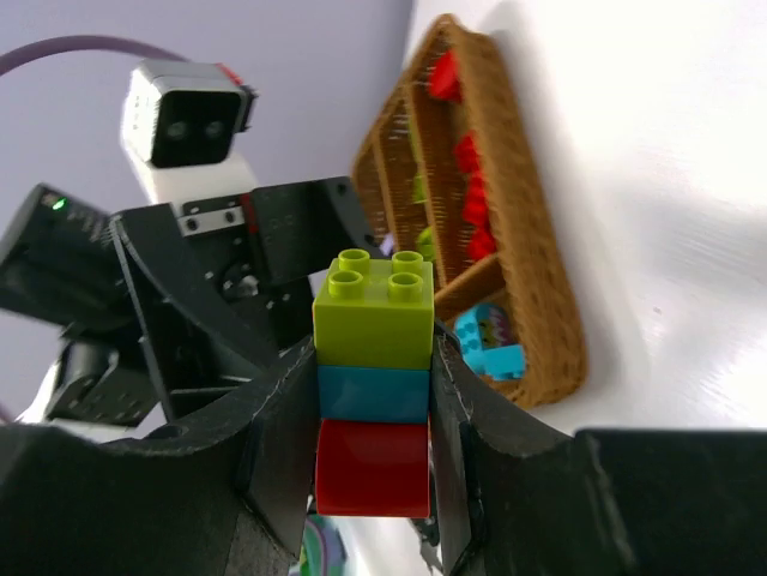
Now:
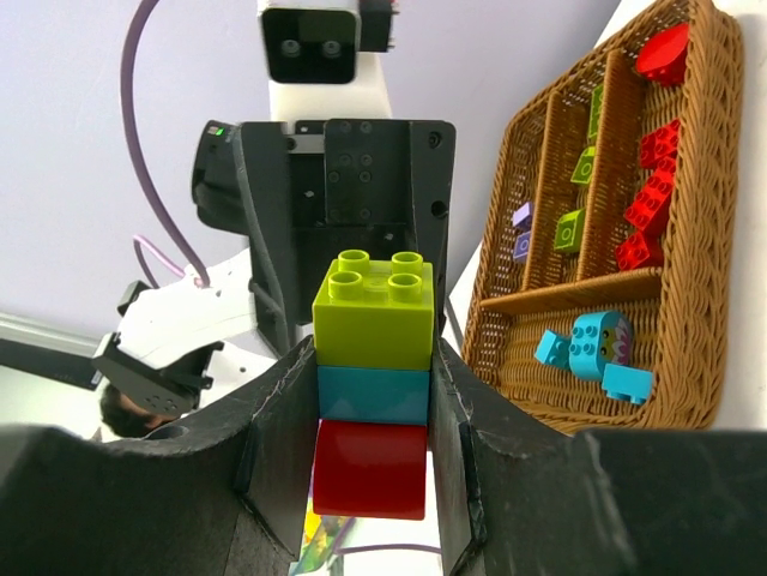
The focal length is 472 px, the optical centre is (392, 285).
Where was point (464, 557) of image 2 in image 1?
on the gripper
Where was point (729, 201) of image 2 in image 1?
[534, 179]
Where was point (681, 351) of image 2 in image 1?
[536, 317]
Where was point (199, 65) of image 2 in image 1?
hidden
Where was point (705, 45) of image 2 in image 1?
[470, 61]
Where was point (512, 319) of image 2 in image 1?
hidden
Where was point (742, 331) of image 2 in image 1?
[581, 283]
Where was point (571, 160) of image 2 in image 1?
[411, 185]
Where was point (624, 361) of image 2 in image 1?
[507, 344]
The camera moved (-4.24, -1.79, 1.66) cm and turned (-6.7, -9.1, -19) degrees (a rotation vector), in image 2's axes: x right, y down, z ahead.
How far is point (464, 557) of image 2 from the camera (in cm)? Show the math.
Match in image 1: it moves with the camera, so can't triangulate
Depth: about 7.5 cm
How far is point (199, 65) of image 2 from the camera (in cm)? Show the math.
Match in image 1: hidden, so can't triangulate
Depth: about 64.4 cm
